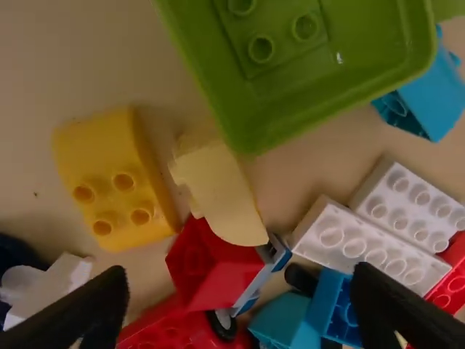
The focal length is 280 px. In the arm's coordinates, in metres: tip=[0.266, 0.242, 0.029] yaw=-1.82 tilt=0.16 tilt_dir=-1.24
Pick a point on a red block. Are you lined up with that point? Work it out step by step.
Red block: pixel (203, 262)
Going straight down, the gripper lands at: (229, 228)
Error right in the picture ≈ -0.012 m
Error up in the picture ≈ -0.021 m
Picture right, in the arm's axes = (cos(yaw), sin(yaw)) = (cos(-1.82), sin(-1.82)) = (-0.247, -0.969)
Picture up, in the arm's axes = (-sin(yaw), cos(yaw)) = (0.969, -0.247)
Move = error right × picture right + error up × picture up = -0.012 × (-0.247, -0.969) + (-0.021) × (0.969, -0.247) = (-0.017, 0.017) m
Goal = tip + move = (0.266, 0.242) + (-0.017, 0.017) = (0.249, 0.259) m
Distance to move = √((-0.017)² + 0.017²) = 0.024 m
Lined up (within 0.02 m)? 0.024 ≥ 0.02, so no
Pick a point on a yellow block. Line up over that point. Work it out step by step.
Yellow block: pixel (116, 179)
Going straight down, the gripper lands at: (229, 228)
Error right in the picture ≈ -0.046 m
Error up in the picture ≈ 0.023 m
Picture right, in the arm's axes = (cos(yaw), sin(yaw)) = (cos(-1.82), sin(-1.82)) = (-0.247, -0.969)
Picture up, in the arm's axes = (-sin(yaw), cos(yaw)) = (0.969, -0.247)
Move = error right × picture right + error up × picture up = -0.046 × (-0.247, -0.969) + 0.023 × (0.969, -0.247) = (0.034, 0.039) m
Goal = tip + move = (0.266, 0.242) + (0.034, 0.039) = (0.300, 0.281) m
Distance to move = √(0.034² + 0.039²) = 0.052 m
Already lined up (within 0.02 m)? 0.052 ≥ 0.02, so no
